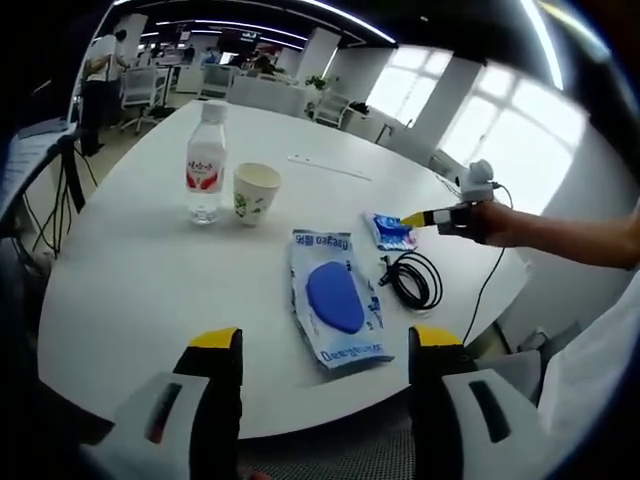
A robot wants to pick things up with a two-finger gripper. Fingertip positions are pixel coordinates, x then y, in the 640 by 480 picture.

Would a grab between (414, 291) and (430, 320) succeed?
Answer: Yes

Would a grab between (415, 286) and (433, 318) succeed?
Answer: Yes

